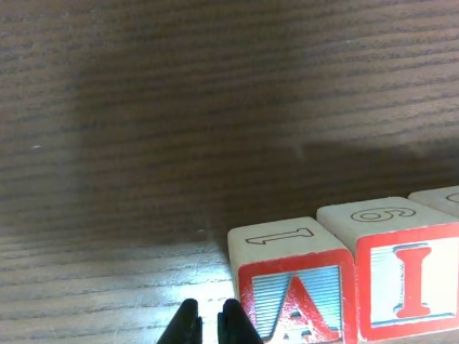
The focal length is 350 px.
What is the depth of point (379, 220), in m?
0.10
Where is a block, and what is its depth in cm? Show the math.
Location: (292, 263)
Endpoints: (237, 296), (353, 281)
Size in pixels = √((353 − 237)² + (296 − 281)²) = 117 px
Actual size ≈ 3.0 cm
Distance from the camera = focal length × actual size / size in pixels = 350 × 3.0 / 117 = 9.0 cm
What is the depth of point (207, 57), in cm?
10.6
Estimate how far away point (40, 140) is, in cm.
10.9
